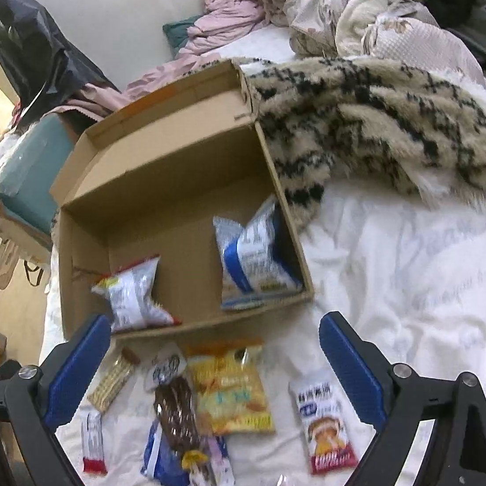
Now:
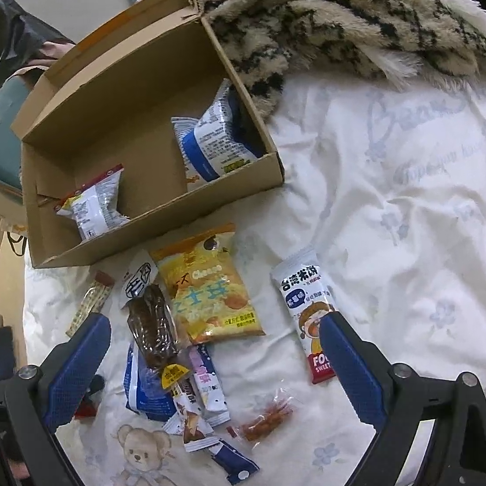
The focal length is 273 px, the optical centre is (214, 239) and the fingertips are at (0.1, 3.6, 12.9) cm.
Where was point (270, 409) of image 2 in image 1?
out of view
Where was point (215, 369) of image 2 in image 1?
[228, 455]
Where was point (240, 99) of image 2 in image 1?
[284, 220]
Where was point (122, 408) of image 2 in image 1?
[136, 472]
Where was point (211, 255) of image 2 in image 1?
[240, 367]
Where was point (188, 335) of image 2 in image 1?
[210, 427]
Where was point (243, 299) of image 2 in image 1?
[263, 406]
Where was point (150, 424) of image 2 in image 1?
out of view
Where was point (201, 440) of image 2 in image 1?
out of view
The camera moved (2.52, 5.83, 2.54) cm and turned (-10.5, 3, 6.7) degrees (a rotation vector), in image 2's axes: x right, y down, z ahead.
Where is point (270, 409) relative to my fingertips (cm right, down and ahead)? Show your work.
Same point in image 1: out of view, so can't triangulate
Depth by eye ≈ 19.0 cm
Right of the camera ≈ 4.6 cm
Down from the camera ≈ 14.1 cm
From the fingertips = (right, down, depth) - fingertips = (4.6, 14.1, 19.0) - (0.1, 3.6, 12.9) = (4.5, 10.5, 6.1) cm
Would closing now pinch that exact spot? no
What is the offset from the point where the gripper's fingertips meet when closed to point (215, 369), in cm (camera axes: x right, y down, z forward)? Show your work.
Same point in image 1: (228, 455)
Lens distortion: too large to triangulate
Depth by eye ≈ 22.5 cm
Right of the camera ≈ 0.1 cm
Down from the camera ≈ 11.7 cm
From the fingertips = (right, down, depth) - fingertips = (0.1, 11.7, 22.5) - (0.1, 3.6, 12.9) = (0.0, 8.1, 9.6) cm
Would closing now pinch that exact spot? no
